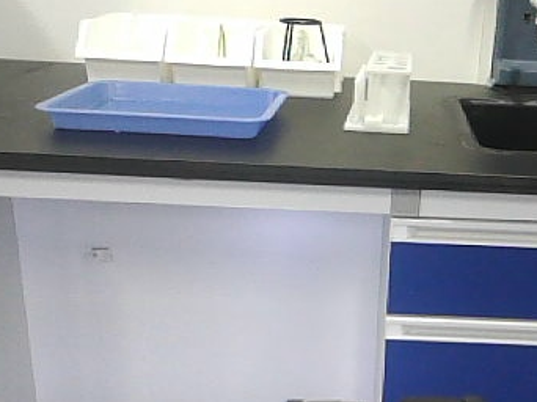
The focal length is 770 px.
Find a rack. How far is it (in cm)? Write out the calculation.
Position in the image: (382, 93)
Endpoints: (353, 91), (410, 94)
Size in pixels = √((410 - 353)² + (94 - 91)²) = 57 px
Real size ≈ 9.4 cm
Distance = focal length · real size / size in pixels = 770 · 9.4 / 57 = 127.0 cm
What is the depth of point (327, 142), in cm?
111.8
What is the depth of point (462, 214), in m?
1.029
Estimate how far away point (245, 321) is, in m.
1.492
